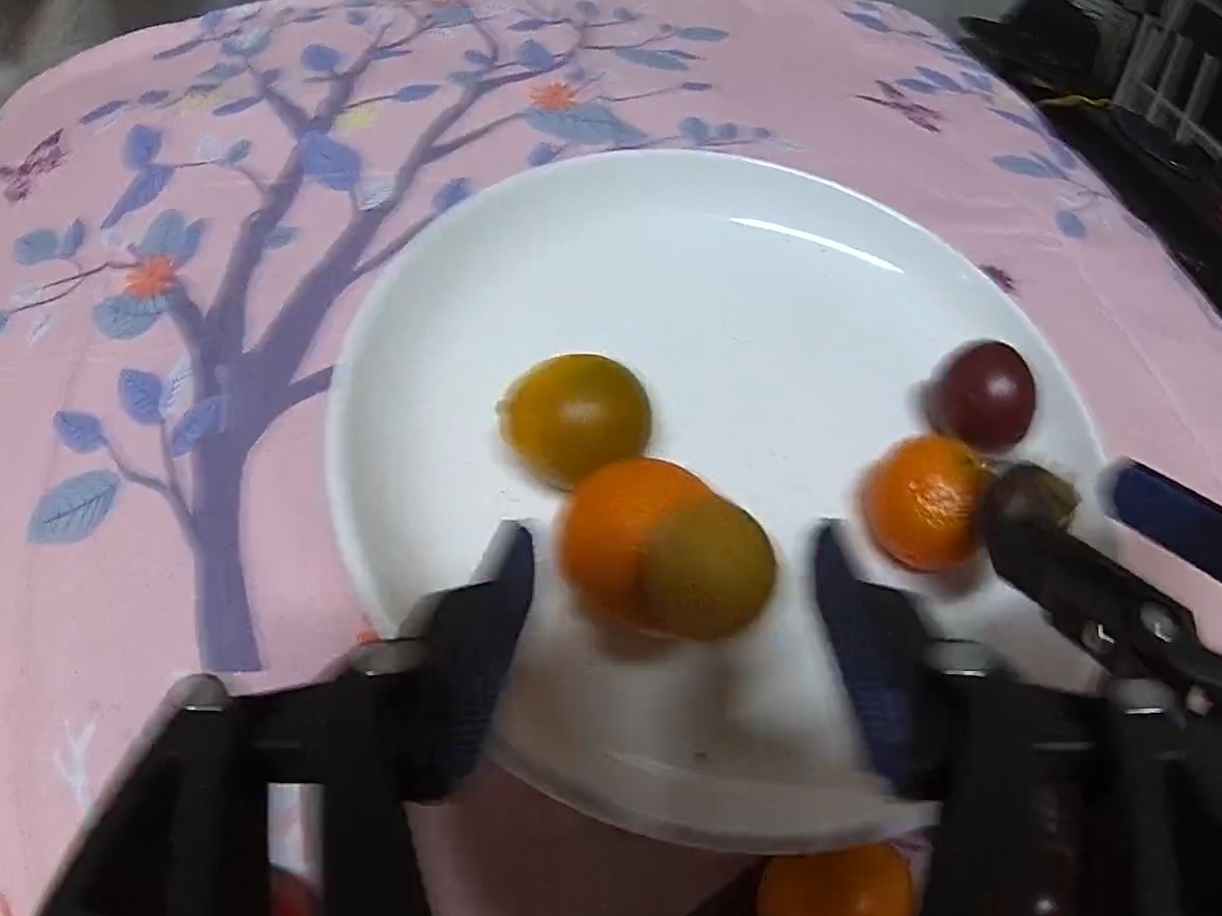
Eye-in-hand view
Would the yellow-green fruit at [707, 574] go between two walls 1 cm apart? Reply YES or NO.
NO

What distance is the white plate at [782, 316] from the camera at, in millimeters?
It's 244 mm away.

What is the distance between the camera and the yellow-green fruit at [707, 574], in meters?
Estimated at 0.122 m.

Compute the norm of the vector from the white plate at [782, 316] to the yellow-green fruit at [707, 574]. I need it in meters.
They're about 0.142 m apart.

